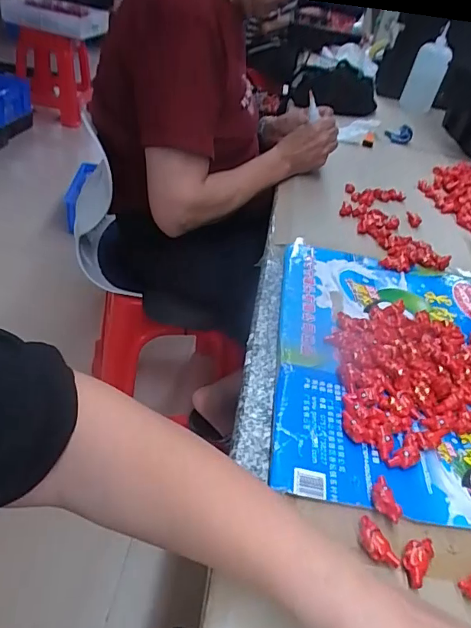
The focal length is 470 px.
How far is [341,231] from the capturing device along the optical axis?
2.448 feet

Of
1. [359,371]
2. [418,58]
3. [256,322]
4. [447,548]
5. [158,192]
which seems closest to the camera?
[447,548]

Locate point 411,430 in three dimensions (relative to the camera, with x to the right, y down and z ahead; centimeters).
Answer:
(16.1, 10.6, 43.2)

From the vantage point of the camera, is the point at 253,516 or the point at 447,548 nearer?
the point at 253,516

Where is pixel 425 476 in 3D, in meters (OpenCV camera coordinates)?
(0.161, 0.138, 0.402)

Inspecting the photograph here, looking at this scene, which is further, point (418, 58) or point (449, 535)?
point (418, 58)

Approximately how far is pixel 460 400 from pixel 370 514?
0.17 meters

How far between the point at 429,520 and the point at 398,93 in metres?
1.38

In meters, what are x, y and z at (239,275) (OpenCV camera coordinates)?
(0.008, -0.075, 0.915)

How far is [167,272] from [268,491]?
2.192ft

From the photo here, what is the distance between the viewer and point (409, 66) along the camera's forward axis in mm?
1401

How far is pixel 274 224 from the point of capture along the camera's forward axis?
2.393ft

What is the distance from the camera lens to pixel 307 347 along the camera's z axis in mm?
513

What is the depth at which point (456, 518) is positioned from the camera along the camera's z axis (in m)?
0.38

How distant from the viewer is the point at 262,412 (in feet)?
1.46

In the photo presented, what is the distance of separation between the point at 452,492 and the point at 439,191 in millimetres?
687

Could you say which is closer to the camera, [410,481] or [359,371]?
[410,481]

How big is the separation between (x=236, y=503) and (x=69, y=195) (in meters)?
2.29

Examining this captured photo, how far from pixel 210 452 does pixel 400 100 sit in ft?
4.73

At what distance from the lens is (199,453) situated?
11.65 inches

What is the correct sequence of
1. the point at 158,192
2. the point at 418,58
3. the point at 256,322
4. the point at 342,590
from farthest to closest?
the point at 418,58, the point at 158,192, the point at 256,322, the point at 342,590

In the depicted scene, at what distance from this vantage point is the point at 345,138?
1.05 m

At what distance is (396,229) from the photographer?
76.7 cm
